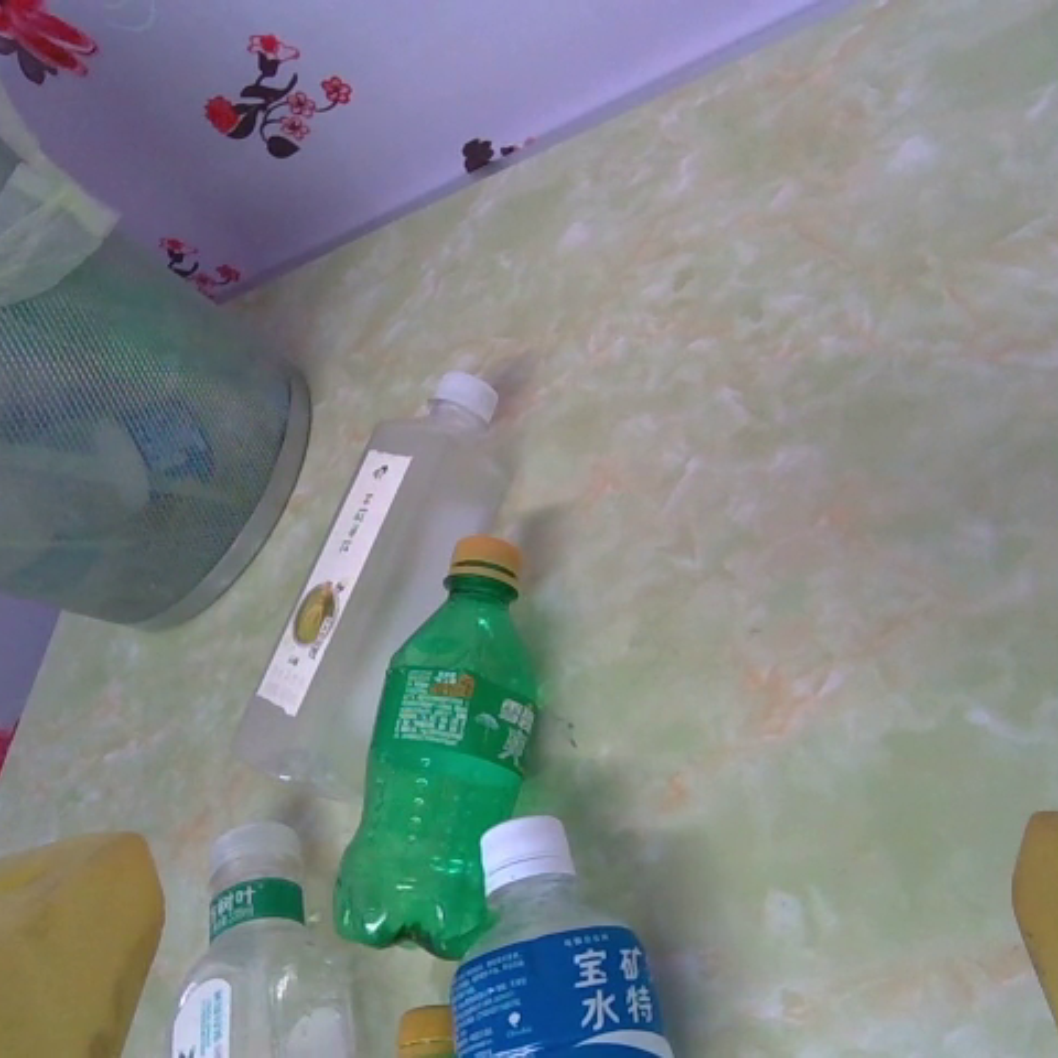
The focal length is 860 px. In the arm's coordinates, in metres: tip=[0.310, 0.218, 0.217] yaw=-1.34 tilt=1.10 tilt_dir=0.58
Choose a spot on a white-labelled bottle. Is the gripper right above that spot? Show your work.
White-labelled bottle: at (265, 992)
Going straight down, the gripper lands at: (1000, 978)
Offset right in the image ≈ -0.251 m
Offset up in the image ≈ 0.006 m
Image right, in the arm's axes = (cos(yaw), sin(yaw)) = (cos(-1.34), sin(-1.34)) = (0.229, -0.973)
Image up, in the arm's axes = (-sin(yaw), cos(yaw)) = (0.973, 0.229)
Move = offset right × image right + offset up × image up = -0.251 × (0.229, -0.973) + 0.006 × (0.973, 0.229) = (-0.052, 0.246) m
Goal = tip + move = (0.310, 0.218) + (-0.052, 0.246) = (0.258, 0.464) m
Distance to move = √((-0.052)² + 0.246²) = 0.251 m
Lined up (within 0.02 m)? 0.251 ≥ 0.02, so no
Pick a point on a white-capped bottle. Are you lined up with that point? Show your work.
White-capped bottle: at (426, 486)
Going straight down, the gripper lands at: (1000, 978)
Offset right in the image ≈ -0.177 m
Offset up in the image ≈ 0.204 m
Image right, in the arm's axes = (cos(yaw), sin(yaw)) = (cos(-1.34), sin(-1.34)) = (0.229, -0.973)
Image up, in the arm's axes = (-sin(yaw), cos(yaw)) = (0.973, 0.229)
Move = offset right × image right + offset up × image up = -0.177 × (0.229, -0.973) + 0.204 × (0.973, 0.229) = (0.158, 0.219) m
Goal = tip + move = (0.310, 0.218) + (0.158, 0.219) = (0.468, 0.437) m
Distance to move = √(0.158² + 0.219²) = 0.270 m
Lined up (within 0.02 m)? 0.270 ≥ 0.02, so no
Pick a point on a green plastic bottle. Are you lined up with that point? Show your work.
Green plastic bottle: at (457, 717)
Going straight down, the gripper lands at: (1000, 978)
Offset right in the image ≈ -0.153 m
Offset up in the image ≈ 0.091 m
Image right, in the arm's axes = (cos(yaw), sin(yaw)) = (cos(-1.34), sin(-1.34)) = (0.229, -0.973)
Image up, in the arm's axes = (-sin(yaw), cos(yaw)) = (0.973, 0.229)
Move = offset right × image right + offset up × image up = -0.153 × (0.229, -0.973) + 0.091 × (0.973, 0.229) = (0.054, 0.170) m
Goal = tip + move = (0.310, 0.218) + (0.054, 0.170) = (0.364, 0.388) m
Distance to move = √(0.054² + 0.170²) = 0.178 m
Lined up (within 0.02 m)? 0.178 ≥ 0.02, so no
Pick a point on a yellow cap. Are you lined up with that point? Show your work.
Yellow cap: at (481, 556)
Going straight down, the gripper lands at: (1000, 978)
Offset right in the image ≈ -0.152 m
Offset up in the image ≈ 0.164 m
Image right, in the arm's axes = (cos(yaw), sin(yaw)) = (cos(-1.34), sin(-1.34)) = (0.229, -0.973)
Image up, in the arm's axes = (-sin(yaw), cos(yaw)) = (0.973, 0.229)
Move = offset right × image right + offset up × image up = -0.152 × (0.229, -0.973) + 0.164 × (0.973, 0.229) = (0.125, 0.185) m
Goal = tip + move = (0.310, 0.218) + (0.125, 0.185) = (0.435, 0.403) m
Distance to move = √(0.125² + 0.185²) = 0.223 m
Lined up (within 0.02 m)? 0.223 ≥ 0.02, so no
